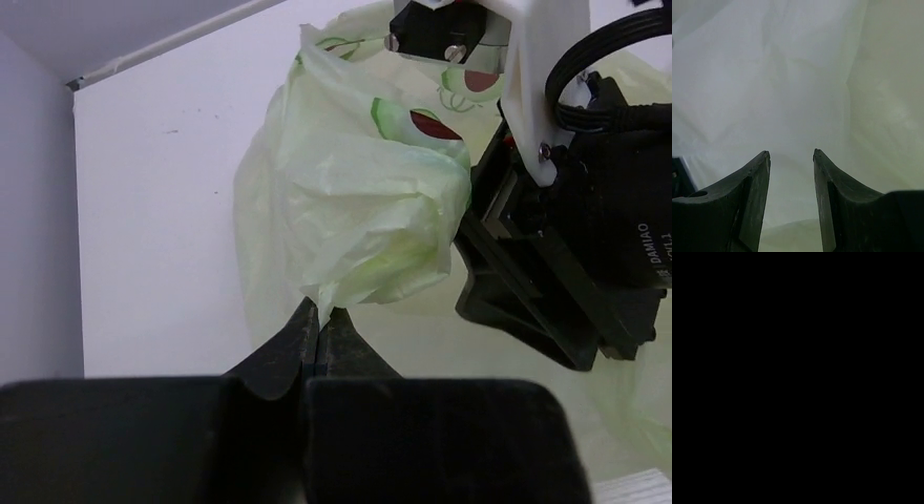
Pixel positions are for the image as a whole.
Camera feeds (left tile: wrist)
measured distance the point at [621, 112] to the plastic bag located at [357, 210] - 87 mm
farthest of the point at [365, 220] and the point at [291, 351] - The point at [365, 220]
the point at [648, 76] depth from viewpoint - 359 mm
